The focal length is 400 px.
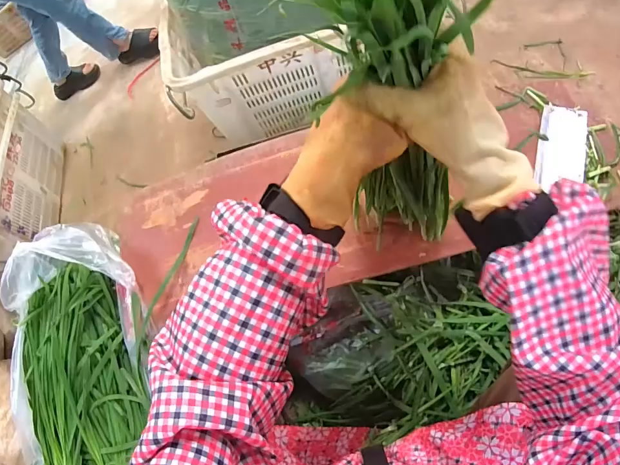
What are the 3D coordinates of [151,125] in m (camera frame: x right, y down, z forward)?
(-0.530, -0.370, 1.230)

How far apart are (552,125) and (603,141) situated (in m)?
0.115

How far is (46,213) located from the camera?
3.848ft

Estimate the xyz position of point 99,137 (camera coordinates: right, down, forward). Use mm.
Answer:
(-772, -370, 1292)

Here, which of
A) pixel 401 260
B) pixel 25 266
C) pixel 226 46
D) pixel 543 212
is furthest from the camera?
pixel 226 46

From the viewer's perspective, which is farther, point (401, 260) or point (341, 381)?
point (341, 381)

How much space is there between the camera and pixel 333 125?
30.4 cm

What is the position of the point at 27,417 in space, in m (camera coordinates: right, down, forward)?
(-0.570, 0.342, 0.577)

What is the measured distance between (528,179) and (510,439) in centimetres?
29.8

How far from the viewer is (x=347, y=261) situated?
1.882 ft

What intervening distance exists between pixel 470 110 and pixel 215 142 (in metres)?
0.992

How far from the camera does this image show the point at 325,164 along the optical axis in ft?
0.967

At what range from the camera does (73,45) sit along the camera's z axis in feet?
5.192

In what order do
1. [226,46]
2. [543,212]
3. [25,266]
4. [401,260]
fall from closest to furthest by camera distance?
[543,212] → [401,260] → [25,266] → [226,46]

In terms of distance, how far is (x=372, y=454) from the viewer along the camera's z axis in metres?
0.460

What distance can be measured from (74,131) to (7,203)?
0.514 m

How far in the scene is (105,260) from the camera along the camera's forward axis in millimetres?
589

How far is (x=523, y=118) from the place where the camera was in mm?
584

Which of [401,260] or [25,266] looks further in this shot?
[25,266]

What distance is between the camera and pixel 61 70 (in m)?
1.324

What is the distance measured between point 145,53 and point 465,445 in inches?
64.50

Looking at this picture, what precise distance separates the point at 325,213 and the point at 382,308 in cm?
38.7

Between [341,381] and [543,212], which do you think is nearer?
[543,212]
